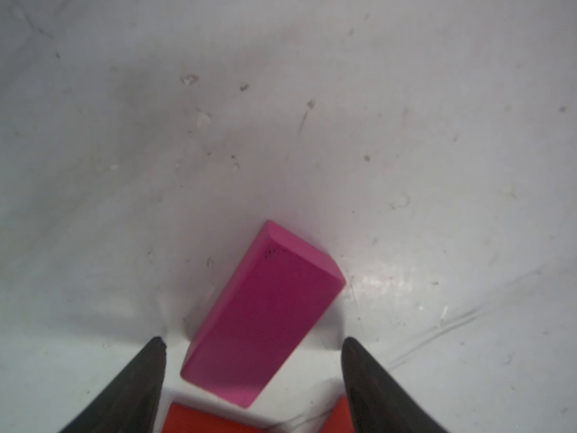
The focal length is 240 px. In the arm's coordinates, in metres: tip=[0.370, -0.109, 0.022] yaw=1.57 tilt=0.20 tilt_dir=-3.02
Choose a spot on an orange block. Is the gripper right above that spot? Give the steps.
Orange block: at (179, 418)
Spot straight below the gripper: (256, 351)
Error right in the image: about -0.033 m
Error up in the image: about -0.033 m
Image right, in the arm's axes = (cos(yaw), sin(yaw)) = (cos(1.57), sin(1.57)) = (0.001, 1.000)
Image up, in the arm's axes = (-sin(yaw), cos(yaw)) = (-1.000, 0.001)
Move = error right * image right + error up * image up = -0.033 * (0.001, 1.000) + (-0.033) * (-1.000, 0.001) = (0.033, -0.033) m
Goal = tip + move = (0.370, -0.109) + (0.033, -0.033) = (0.403, -0.142) m
Distance to move = sqrt(0.033^2 + (-0.033)^2) = 0.047 m
Lined up (within 0.02 m)? 0.047 >= 0.02, so no
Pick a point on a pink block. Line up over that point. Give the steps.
Pink block: at (287, 281)
Spot straight below the gripper: (256, 351)
Error right in the image: about 0.010 m
Error up in the image: about 0.036 m
Image right, in the arm's axes = (cos(yaw), sin(yaw)) = (cos(1.57), sin(1.57)) = (0.001, 1.000)
Image up, in the arm's axes = (-sin(yaw), cos(yaw)) = (-1.000, 0.001)
Move = error right * image right + error up * image up = 0.010 * (0.001, 1.000) + 0.036 * (-1.000, 0.001) = (-0.036, 0.010) m
Goal = tip + move = (0.370, -0.109) + (-0.036, 0.010) = (0.334, -0.099) m
Distance to move = sqrt((-0.036)^2 + 0.010^2) = 0.037 m
Already lined up (within 0.02 m)? 0.037 >= 0.02, so no
